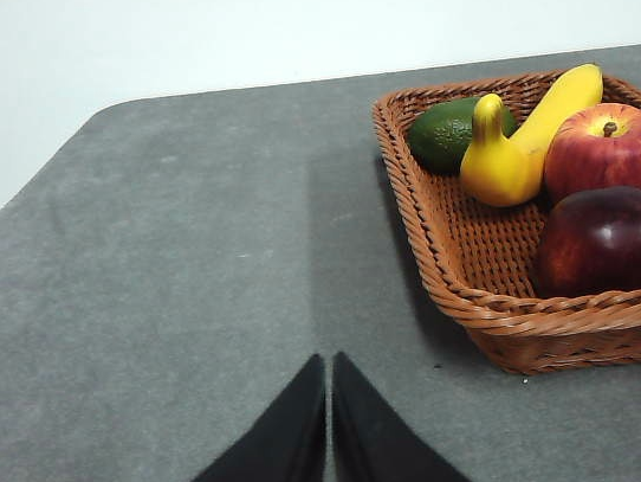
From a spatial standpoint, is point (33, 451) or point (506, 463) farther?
point (33, 451)

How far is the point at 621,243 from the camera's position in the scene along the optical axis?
24.3 centimetres

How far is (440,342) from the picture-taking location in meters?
0.287

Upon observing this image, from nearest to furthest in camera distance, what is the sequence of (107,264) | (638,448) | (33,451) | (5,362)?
(638,448), (33,451), (5,362), (107,264)

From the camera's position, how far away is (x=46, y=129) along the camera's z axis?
0.734 metres

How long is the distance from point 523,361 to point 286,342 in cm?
12.4

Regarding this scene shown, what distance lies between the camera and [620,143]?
0.300 m

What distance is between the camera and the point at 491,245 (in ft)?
1.116

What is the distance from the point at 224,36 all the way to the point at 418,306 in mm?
503

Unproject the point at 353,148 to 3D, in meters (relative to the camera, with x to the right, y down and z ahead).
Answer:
(0.031, -0.089, 0.516)

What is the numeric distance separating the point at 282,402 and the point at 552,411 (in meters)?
0.192

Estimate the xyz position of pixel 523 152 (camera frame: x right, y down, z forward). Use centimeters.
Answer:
(12.7, -5.6, 33.5)

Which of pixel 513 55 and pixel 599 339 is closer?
pixel 599 339

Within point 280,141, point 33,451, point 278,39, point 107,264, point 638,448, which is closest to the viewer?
point 638,448

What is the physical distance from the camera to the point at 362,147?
0.517 metres

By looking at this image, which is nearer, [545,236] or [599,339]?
[599,339]

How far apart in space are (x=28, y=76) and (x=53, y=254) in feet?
1.317

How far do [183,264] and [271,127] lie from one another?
10.17 inches

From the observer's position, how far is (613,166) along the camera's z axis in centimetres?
29.8

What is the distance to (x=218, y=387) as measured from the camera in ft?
0.912

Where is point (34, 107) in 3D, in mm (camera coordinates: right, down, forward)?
(-375, -176, 717)

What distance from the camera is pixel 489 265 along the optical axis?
0.323 m

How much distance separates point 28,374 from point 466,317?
9.43 inches
